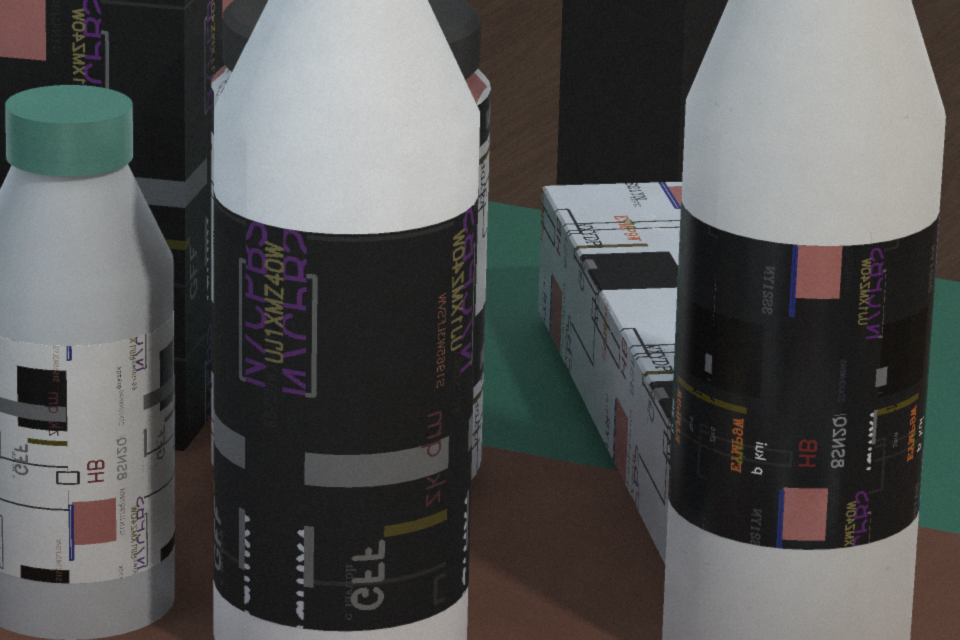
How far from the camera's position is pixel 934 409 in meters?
1.131

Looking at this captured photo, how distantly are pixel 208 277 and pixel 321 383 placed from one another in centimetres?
17.2

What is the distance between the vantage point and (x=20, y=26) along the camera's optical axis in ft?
3.445

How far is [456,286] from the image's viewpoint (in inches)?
36.58

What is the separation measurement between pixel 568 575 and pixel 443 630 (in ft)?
0.210

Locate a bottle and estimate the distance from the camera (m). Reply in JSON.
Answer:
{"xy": [83, 374], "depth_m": 0.947}

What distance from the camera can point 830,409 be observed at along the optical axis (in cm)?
92.1

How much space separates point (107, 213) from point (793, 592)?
0.184m

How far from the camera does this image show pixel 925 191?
3.005 feet

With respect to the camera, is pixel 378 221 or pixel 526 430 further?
pixel 526 430

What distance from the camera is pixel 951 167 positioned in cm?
372.6

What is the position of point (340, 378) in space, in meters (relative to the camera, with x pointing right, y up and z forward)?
(-0.032, -0.013, 0.922)

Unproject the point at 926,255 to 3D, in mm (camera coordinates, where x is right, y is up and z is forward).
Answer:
(103, 15, 924)

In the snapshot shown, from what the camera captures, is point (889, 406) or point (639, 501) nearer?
point (889, 406)

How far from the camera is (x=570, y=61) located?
2604mm

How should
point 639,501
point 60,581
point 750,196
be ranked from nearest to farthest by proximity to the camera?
point 750,196, point 60,581, point 639,501

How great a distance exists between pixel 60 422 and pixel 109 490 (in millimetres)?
22

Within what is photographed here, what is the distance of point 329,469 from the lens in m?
0.930
